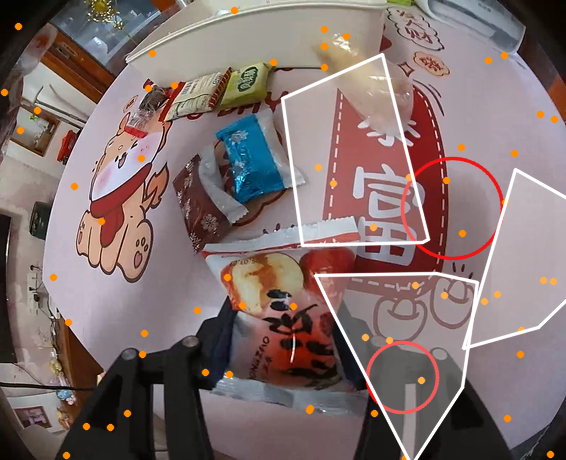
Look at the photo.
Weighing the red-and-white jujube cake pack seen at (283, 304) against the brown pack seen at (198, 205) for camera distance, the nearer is the red-and-white jujube cake pack.
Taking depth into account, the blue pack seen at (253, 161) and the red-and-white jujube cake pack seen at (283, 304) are 0.101 m apart.
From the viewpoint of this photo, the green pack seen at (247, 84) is 0.163 m away.
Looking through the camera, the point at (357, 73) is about 0.102 m away.
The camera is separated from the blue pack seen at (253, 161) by 0.144 m.
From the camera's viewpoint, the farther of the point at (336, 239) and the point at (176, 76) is the point at (176, 76).
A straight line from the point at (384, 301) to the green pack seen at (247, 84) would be 0.217 m long.
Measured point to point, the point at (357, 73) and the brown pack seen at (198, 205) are 0.147 m apart.
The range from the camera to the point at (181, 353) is 0.069 m.
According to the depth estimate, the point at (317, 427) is 0.119 m from the camera.
